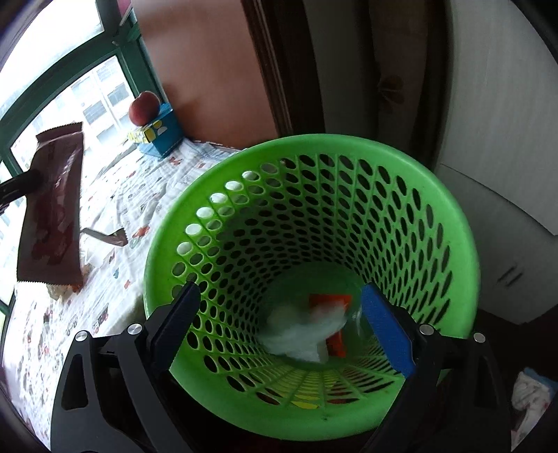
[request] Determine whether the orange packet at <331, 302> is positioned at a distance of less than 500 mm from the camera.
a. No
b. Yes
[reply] b
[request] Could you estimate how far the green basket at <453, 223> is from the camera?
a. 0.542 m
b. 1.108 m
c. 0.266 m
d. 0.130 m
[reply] d
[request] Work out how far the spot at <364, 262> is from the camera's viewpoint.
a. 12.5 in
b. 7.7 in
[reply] a
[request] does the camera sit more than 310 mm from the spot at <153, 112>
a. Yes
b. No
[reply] a
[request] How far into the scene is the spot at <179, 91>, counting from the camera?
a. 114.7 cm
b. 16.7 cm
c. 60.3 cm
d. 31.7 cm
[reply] d
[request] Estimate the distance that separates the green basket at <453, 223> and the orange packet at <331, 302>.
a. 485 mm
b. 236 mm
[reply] b
